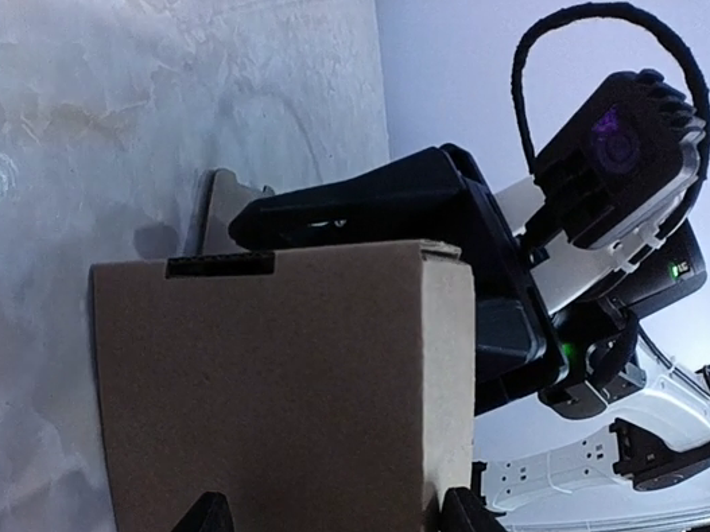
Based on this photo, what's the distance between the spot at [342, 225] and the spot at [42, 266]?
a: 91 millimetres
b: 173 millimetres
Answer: a: 91 millimetres
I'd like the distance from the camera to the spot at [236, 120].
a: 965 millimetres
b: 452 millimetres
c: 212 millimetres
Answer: c: 212 millimetres
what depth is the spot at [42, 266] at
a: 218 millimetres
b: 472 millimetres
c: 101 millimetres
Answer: c: 101 millimetres
